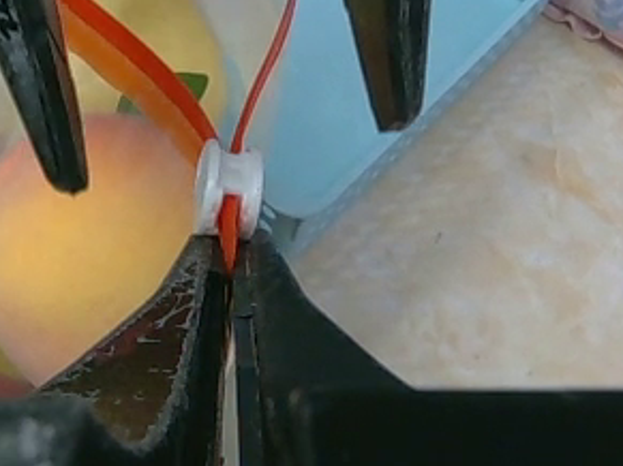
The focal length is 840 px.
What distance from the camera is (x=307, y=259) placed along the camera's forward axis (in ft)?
1.464

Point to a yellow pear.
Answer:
(140, 18)

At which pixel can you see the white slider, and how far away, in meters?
(230,189), 0.133 meters

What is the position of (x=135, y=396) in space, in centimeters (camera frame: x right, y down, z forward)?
(-1.6, 1.5, 7.9)

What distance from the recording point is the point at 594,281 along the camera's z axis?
18.64 inches

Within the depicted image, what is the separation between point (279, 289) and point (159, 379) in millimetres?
31

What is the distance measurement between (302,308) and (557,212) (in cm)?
40.9

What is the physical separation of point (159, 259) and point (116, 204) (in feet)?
0.053

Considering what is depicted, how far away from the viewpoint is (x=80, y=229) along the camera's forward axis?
0.634 feet

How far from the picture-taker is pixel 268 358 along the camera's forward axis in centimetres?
9.1

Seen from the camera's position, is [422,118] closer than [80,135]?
No

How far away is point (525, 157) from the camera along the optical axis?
505mm

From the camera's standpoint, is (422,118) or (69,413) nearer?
(69,413)

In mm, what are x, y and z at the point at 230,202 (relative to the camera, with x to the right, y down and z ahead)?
(-13, -5, 133)

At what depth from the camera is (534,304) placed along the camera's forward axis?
0.459m

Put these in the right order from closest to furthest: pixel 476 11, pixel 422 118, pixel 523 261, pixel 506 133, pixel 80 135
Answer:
pixel 80 135 < pixel 422 118 < pixel 523 261 < pixel 506 133 < pixel 476 11

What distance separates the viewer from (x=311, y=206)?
0.367 meters

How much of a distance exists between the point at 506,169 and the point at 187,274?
404 mm

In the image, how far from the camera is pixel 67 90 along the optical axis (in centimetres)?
11.8
